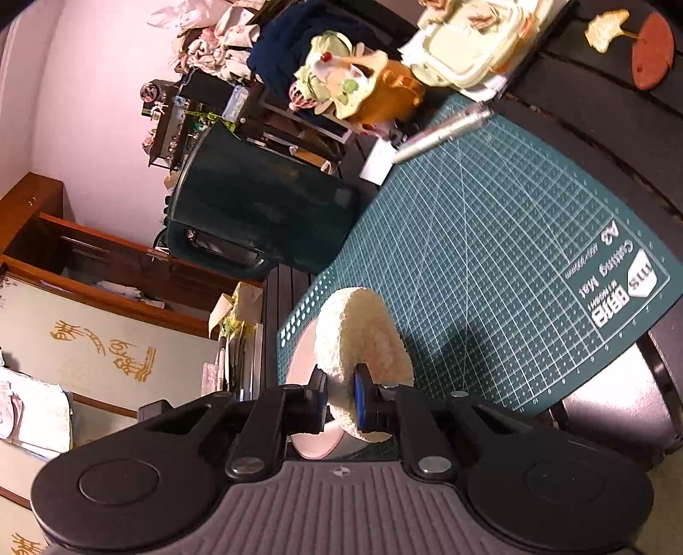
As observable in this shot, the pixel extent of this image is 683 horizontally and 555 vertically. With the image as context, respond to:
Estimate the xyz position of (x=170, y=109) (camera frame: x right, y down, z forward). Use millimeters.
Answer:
(-1174, -1288, 1651)

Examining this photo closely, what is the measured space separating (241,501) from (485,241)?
0.216 meters

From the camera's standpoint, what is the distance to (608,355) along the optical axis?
0.115 m

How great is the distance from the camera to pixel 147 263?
2.278 meters

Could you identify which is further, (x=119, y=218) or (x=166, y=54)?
(x=119, y=218)

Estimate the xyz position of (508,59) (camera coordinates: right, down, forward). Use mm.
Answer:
(146, -211, 193)

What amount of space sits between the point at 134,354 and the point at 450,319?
1.908m

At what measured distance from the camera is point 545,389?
14.2 cm

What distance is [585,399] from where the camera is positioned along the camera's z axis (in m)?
0.121

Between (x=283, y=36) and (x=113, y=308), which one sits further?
(x=113, y=308)

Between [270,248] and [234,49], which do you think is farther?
[234,49]

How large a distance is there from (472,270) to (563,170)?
98 mm

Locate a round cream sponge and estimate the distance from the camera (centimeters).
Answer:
[363, 346], 13.9 centimeters

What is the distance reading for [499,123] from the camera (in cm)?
21.2

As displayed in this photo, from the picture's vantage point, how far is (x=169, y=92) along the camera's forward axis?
5.010ft

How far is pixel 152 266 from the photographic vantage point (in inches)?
90.73

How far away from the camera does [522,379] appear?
0.157 metres

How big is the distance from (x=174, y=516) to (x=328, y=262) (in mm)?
397

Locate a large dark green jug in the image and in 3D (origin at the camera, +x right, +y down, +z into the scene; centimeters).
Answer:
(256, 214), at (-10.5, -10.3, 36.9)
